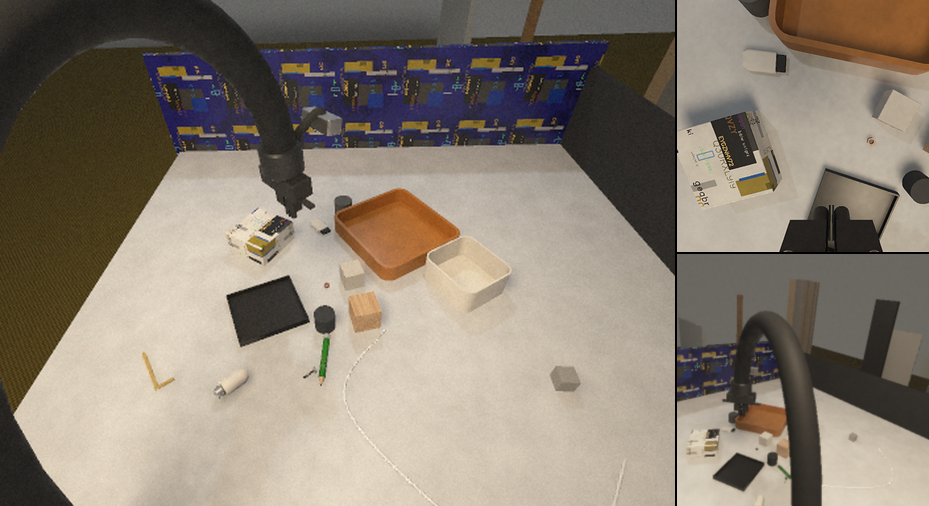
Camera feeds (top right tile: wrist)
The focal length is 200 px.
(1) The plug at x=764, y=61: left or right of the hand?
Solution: Left, I think.
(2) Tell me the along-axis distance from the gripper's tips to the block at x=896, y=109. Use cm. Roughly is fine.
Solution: 11 centimetres more.
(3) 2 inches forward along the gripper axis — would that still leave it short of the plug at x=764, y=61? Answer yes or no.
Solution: Yes
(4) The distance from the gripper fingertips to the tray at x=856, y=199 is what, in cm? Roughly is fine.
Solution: About 16 centimetres straight-line.
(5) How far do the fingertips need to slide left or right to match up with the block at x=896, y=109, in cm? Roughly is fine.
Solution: Roughly 7 centimetres right for the block at x=896, y=109.
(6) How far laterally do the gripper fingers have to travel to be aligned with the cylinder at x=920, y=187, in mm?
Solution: Just about 112 millimetres right.
